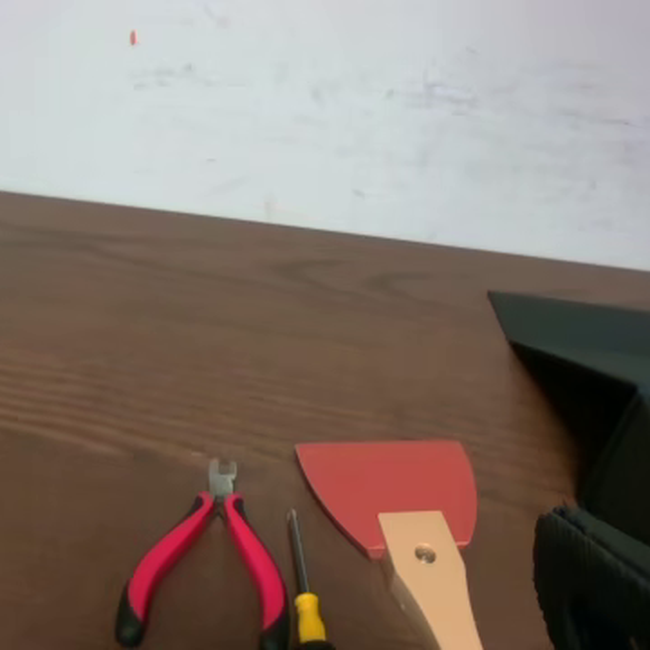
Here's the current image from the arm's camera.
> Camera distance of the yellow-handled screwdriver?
25.3 cm
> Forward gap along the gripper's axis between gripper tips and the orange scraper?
16.5 cm
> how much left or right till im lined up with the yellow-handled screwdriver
2.4 cm right
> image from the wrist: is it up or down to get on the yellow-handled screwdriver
Down
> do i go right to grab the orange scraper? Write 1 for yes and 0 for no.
1
